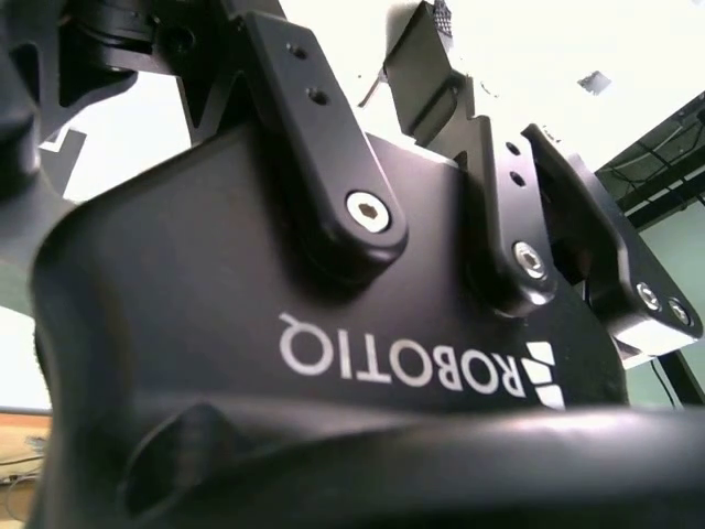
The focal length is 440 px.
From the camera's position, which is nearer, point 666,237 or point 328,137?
point 328,137

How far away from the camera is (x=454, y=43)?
136 mm

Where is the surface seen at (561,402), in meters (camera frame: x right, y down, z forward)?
(0.040, 0.026, 0.082)

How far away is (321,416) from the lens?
6.0 centimetres

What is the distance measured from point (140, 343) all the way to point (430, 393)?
0.043 metres

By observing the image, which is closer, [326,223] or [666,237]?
[326,223]

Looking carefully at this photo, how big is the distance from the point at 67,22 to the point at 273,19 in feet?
0.179

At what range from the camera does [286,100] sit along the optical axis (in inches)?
3.15

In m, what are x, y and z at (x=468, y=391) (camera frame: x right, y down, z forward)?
(0.020, 0.022, 0.073)

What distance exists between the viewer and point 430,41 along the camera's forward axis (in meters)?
0.139

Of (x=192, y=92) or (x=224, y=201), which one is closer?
(x=224, y=201)

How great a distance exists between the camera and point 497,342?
3.23 inches

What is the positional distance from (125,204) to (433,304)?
0.053 meters

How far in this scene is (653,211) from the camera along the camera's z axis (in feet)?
4.113

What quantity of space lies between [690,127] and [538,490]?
1.459m

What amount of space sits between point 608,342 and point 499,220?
1.56 inches

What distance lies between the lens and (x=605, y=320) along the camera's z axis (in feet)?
0.355

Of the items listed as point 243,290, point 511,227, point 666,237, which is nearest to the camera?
point 243,290

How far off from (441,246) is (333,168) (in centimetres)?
2.8

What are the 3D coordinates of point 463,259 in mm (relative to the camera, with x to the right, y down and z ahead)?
(23, -1, 89)

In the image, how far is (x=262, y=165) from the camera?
79 mm

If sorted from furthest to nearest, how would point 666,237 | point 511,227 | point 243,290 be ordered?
point 666,237 → point 511,227 → point 243,290

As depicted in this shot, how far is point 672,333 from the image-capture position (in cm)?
10.6
